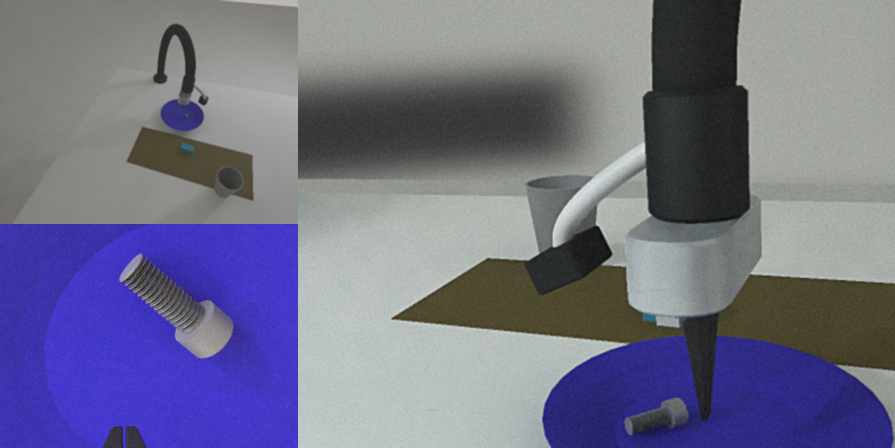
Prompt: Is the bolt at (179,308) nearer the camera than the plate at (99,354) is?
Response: yes

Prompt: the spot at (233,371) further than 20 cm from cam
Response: no

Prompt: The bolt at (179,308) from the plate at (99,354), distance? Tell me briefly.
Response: The distance from the bolt at (179,308) to the plate at (99,354) is 4.2 cm.

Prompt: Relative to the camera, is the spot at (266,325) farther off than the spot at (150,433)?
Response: no

